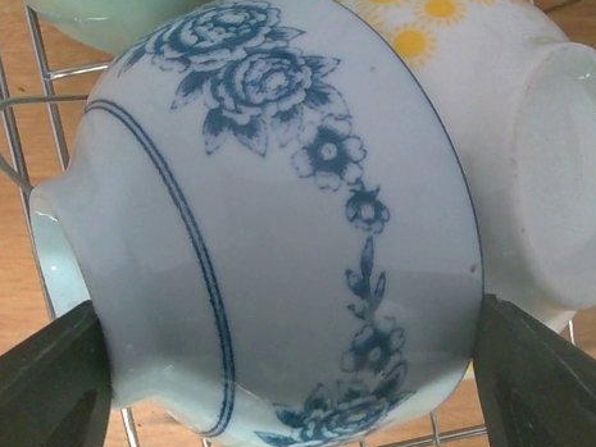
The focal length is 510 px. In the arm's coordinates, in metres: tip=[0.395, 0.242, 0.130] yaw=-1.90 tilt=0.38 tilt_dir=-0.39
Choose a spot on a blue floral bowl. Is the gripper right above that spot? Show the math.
Blue floral bowl: pixel (259, 213)
Spot straight below the gripper: (296, 329)
Error right in the image ≈ -0.007 m
Error up in the image ≈ 0.025 m
Image right, in the arm's axes = (cos(yaw), sin(yaw)) = (cos(-1.90), sin(-1.90)) = (-0.323, -0.946)
Image up, in the arm's axes = (-sin(yaw), cos(yaw)) = (0.946, -0.323)
Move = error right × image right + error up × image up = -0.007 × (-0.323, -0.946) + 0.025 × (0.946, -0.323) = (0.026, -0.001) m
New position = tip + move = (0.395, 0.242) + (0.026, -0.001) = (0.421, 0.241) m
Distance to move = √(0.026² + (-0.001)²) = 0.026 m
Lined up (within 0.02 m)? 0.026 ≥ 0.02, so no
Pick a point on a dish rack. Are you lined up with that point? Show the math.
Dish rack: pixel (438, 437)
Spot straight below the gripper: (296, 329)
Error right in the image ≈ 0.068 m
Error up in the image ≈ -0.106 m
Image right, in the arm's axes = (cos(yaw), sin(yaw)) = (cos(-1.90), sin(-1.90)) = (-0.323, -0.946)
Image up, in the arm's axes = (-sin(yaw), cos(yaw)) = (0.946, -0.323)
Move = error right × image right + error up × image up = 0.068 × (-0.323, -0.946) + (-0.106) × (0.946, -0.323) = (-0.122, -0.030) m
New position = tip + move = (0.395, 0.242) + (-0.122, -0.030) = (0.273, 0.212) m
Distance to move = √((-0.122)² + (-0.030)²) = 0.126 m
Lined up (within 0.02 m)? 0.126 ≥ 0.02, so no
